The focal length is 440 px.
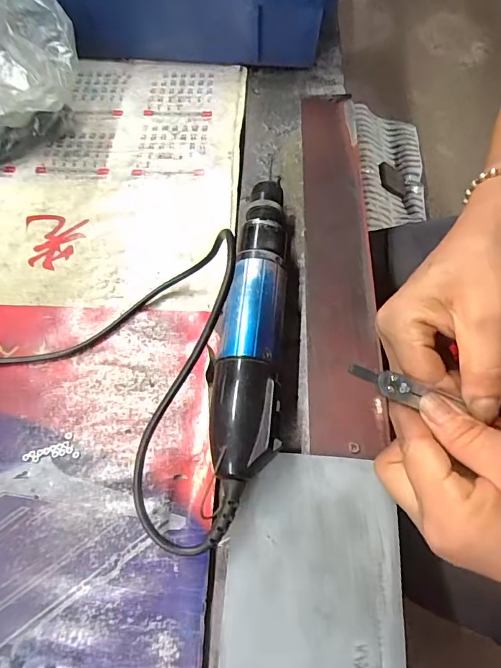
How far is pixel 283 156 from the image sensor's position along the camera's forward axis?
1.232ft

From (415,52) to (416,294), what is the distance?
1549 millimetres

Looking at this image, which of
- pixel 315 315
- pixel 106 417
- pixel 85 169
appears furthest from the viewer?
pixel 85 169

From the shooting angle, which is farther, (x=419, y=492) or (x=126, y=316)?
(x=126, y=316)

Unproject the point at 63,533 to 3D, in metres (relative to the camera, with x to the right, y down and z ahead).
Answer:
(-0.109, 0.116, 0.254)

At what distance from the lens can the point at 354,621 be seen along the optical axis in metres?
0.23

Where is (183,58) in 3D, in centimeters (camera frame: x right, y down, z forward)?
(-6.4, -26.3, 41.7)

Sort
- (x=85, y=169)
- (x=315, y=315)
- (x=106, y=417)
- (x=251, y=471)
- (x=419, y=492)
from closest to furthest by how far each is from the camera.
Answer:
1. (x=419, y=492)
2. (x=251, y=471)
3. (x=106, y=417)
4. (x=315, y=315)
5. (x=85, y=169)

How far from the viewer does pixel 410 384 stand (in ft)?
0.77

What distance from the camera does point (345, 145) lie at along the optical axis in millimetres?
378

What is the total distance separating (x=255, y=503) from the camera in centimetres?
25.3

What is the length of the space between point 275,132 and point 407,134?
947 mm

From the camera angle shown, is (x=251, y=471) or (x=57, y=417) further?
(x=57, y=417)

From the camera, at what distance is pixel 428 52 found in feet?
4.64

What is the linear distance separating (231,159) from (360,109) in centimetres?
93.6

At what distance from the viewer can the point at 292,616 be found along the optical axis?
22.7cm

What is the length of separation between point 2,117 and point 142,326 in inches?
7.88

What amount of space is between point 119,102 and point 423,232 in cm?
33.2

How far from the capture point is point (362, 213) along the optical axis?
34.7 centimetres

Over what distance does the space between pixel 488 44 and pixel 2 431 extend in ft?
5.71

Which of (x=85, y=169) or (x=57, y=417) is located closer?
(x=57, y=417)

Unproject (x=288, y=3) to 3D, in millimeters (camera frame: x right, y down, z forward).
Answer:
(31, -270, 356)

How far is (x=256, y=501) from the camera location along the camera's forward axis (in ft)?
0.83
